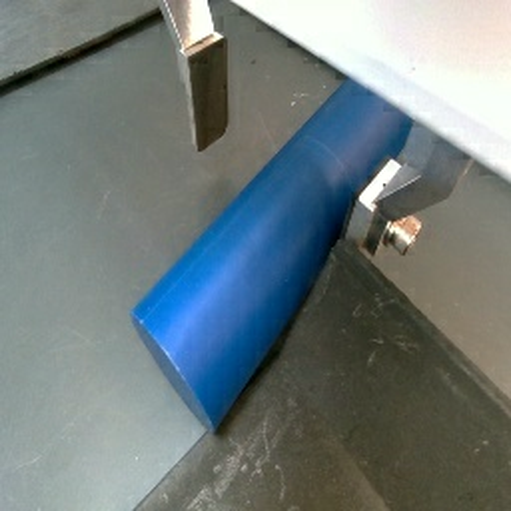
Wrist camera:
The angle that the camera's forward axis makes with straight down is 38 degrees.
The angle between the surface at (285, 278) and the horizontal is 52 degrees.
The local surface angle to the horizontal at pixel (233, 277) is 11 degrees.
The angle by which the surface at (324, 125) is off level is 11 degrees.
